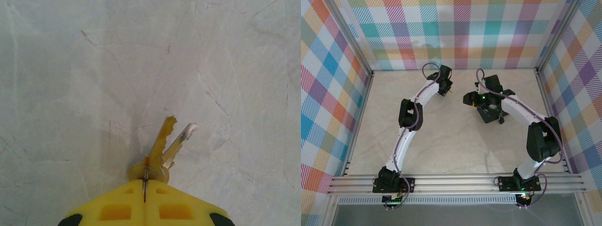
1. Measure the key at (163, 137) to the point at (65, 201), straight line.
approximately 49 millimeters
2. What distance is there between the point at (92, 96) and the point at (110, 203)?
approximately 39 millimeters
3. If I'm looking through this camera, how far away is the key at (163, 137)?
approximately 94 millimeters
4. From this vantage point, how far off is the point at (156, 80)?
approximately 90 millimeters
